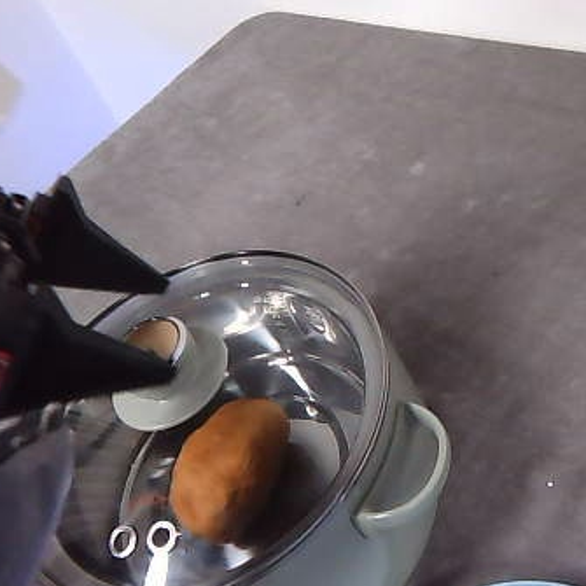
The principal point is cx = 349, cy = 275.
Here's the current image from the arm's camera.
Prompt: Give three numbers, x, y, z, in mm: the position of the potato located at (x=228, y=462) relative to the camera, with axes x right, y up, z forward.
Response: -73, -113, 474

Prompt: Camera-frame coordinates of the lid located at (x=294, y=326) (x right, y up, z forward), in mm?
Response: -38, -34, 535

